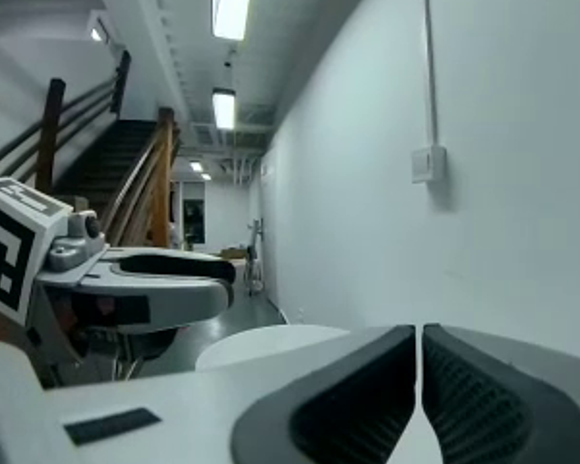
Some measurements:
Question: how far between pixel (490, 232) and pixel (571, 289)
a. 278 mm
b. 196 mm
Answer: b. 196 mm

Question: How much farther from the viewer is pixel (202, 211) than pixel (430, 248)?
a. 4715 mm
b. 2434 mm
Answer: a. 4715 mm

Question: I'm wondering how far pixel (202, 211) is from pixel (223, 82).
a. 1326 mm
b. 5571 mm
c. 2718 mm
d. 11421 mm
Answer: c. 2718 mm

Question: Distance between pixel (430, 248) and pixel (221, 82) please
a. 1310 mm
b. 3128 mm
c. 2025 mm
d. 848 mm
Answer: b. 3128 mm

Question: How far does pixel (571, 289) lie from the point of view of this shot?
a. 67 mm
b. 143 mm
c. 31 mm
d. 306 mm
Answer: d. 306 mm

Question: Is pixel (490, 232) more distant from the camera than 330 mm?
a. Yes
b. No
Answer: a. Yes

